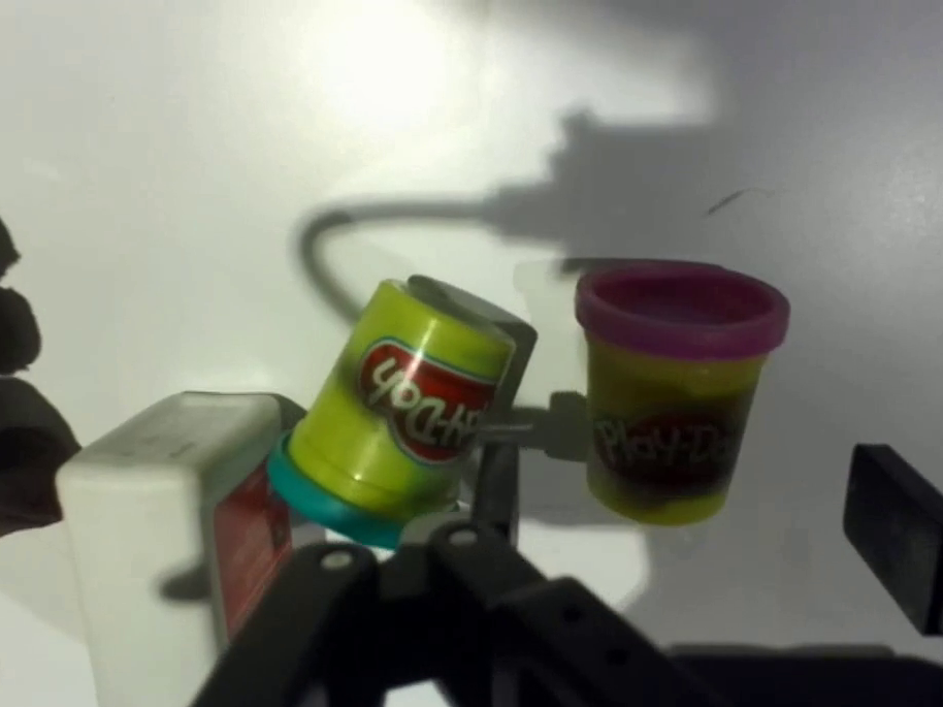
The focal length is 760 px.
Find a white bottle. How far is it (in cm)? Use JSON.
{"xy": [169, 504], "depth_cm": 17.2}
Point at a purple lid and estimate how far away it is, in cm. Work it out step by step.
Location: (642, 313)
Edges: (576, 301), (788, 319)
Apparent span = √((788 - 576)² + (319 - 301)²) = 213 px
True span ≈ 4.8 cm
Distance from the camera = focal length · true span / apparent span = 760 · 4.8 / 213 = 17.1 cm
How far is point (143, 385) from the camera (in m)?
0.22
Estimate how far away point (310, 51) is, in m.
0.19
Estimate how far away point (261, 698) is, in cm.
8.6
